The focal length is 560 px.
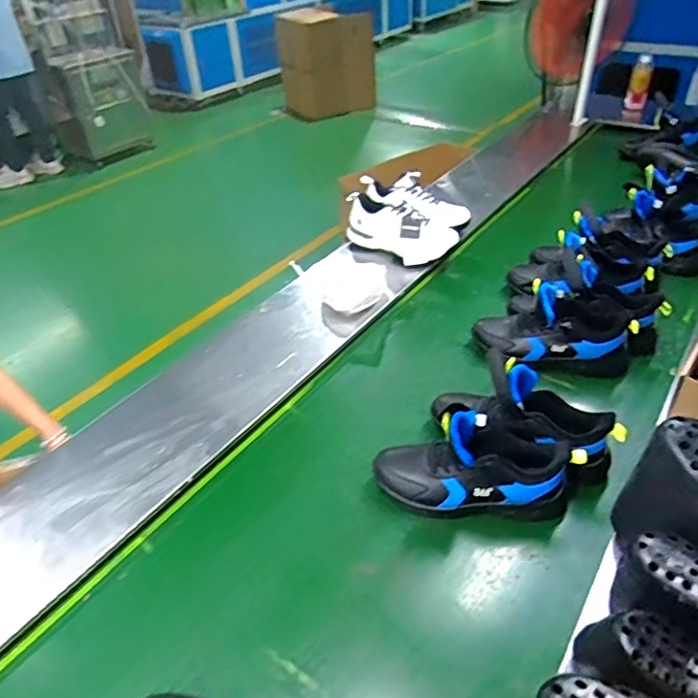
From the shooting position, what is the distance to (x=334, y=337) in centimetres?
117.6

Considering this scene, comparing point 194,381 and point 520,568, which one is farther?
point 194,381

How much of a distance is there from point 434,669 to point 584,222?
100.0 cm

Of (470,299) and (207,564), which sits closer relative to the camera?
(207,564)

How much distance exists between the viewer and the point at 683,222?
140.1 centimetres

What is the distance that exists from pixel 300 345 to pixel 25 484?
539mm

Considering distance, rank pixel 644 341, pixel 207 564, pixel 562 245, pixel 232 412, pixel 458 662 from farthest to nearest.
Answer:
pixel 562 245 → pixel 644 341 → pixel 232 412 → pixel 207 564 → pixel 458 662

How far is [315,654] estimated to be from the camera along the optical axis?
2.295 ft

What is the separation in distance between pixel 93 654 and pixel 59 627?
2.63 inches

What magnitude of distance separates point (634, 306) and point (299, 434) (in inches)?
27.47

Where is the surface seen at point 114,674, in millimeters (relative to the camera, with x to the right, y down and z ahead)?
(-289, 400, 685)

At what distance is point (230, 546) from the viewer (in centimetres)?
81.9

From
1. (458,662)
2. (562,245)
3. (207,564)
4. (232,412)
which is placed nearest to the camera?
(458,662)

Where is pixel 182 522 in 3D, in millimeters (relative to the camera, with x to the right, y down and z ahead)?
(-253, 265, 848)

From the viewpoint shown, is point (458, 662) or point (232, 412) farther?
point (232, 412)

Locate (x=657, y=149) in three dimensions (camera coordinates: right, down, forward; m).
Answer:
(1.082, -0.701, 1.946)

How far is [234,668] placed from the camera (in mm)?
690

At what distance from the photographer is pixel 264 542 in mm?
819

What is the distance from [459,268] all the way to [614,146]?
1.15 metres

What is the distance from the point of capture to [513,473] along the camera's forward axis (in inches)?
31.57

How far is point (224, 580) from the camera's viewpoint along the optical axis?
2.578 feet

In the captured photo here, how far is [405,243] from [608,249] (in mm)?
469

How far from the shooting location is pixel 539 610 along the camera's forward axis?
2.362 ft
